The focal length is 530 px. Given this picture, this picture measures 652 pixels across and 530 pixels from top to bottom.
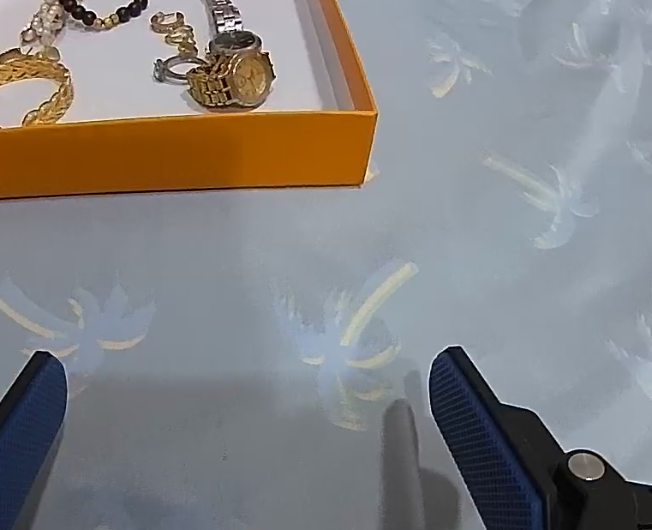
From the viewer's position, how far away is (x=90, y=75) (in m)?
0.21

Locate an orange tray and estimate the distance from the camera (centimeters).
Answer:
(107, 162), 15.8 centimeters

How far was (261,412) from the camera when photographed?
13.2 cm

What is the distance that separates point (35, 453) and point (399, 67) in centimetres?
21.6

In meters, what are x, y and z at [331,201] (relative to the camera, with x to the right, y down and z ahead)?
(0.002, -0.021, 0.178)

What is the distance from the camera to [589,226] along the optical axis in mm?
183

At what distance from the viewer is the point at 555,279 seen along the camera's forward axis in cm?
16.7

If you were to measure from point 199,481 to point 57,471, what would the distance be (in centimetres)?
3.6

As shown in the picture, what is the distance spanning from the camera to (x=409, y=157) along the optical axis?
0.644 ft

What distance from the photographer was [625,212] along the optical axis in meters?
0.19

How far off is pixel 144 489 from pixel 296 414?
0.139ft

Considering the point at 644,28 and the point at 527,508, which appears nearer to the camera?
the point at 527,508

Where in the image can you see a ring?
(170, 69)

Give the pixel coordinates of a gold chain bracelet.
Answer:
(9, 94)

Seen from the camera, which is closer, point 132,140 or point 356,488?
point 356,488

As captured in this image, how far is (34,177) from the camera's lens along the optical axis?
0.16 metres

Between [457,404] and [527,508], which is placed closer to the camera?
[527,508]

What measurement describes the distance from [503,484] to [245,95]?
0.551 ft

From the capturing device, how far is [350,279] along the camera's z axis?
0.16m

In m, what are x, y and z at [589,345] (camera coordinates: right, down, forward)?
(0.084, 0.026, 0.152)
